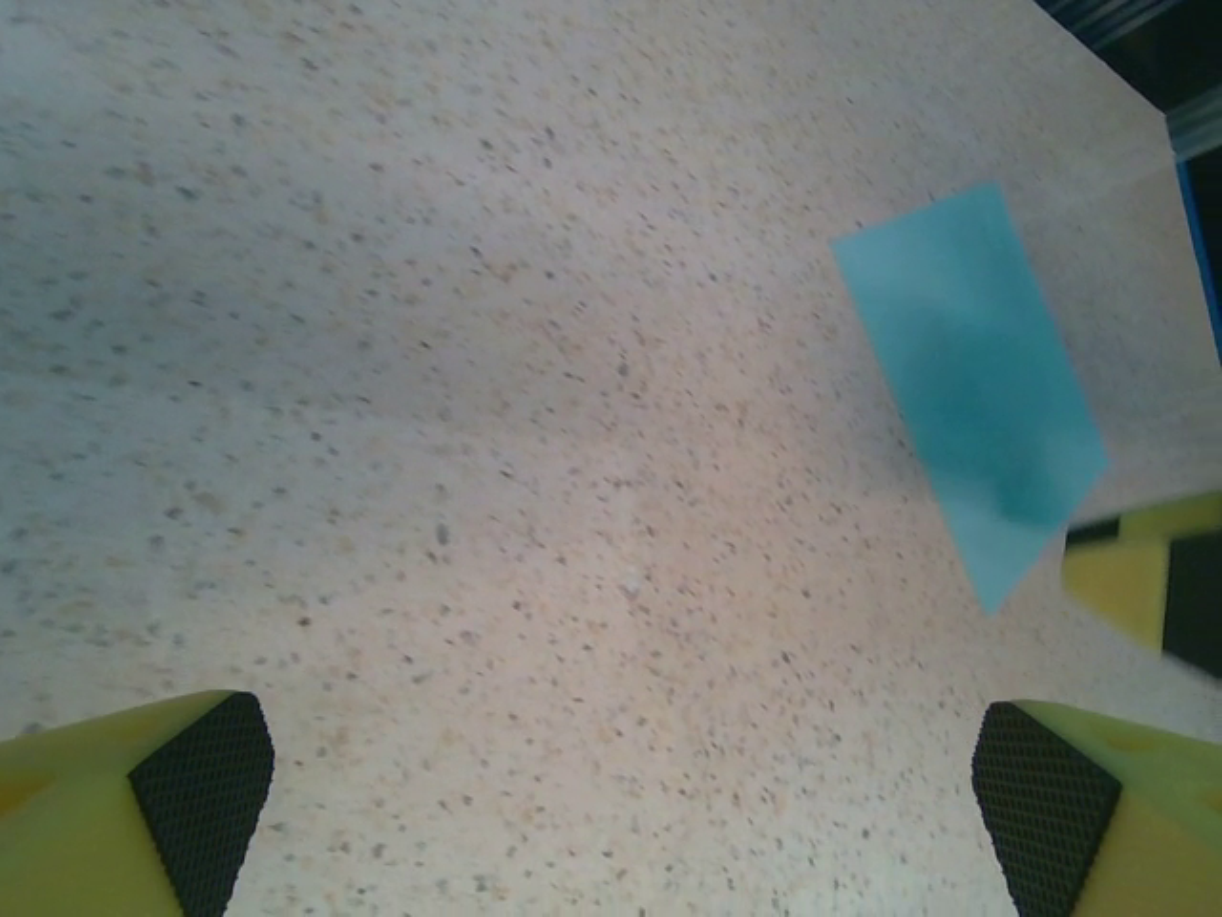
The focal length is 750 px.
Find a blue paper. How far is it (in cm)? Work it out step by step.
Pixel: (957, 319)
Edge pixels: (913, 213), (1048, 542)
Span in the image = √((1048 − 913)² + (542 − 213)²) = 356 px
Real span ≈ 18.9 cm
Distance from the camera = focal length × real span ÷ span in the image = 750 × 18.9 ÷ 356 = 39.8 cm
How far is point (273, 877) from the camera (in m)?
0.163
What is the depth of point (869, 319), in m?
0.339
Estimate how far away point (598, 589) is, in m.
0.227
